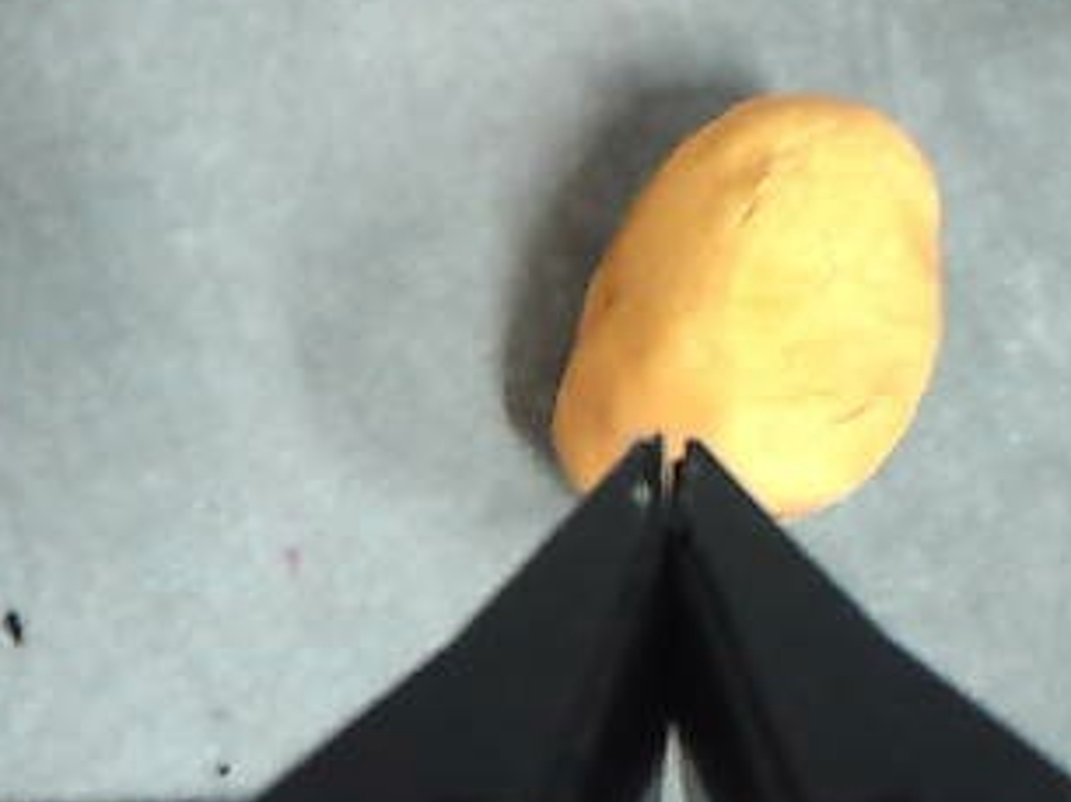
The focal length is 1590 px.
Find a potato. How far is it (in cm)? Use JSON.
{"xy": [764, 295], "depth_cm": 26.0}
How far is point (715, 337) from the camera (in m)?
0.256
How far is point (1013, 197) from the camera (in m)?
0.376
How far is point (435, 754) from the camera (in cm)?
8.2
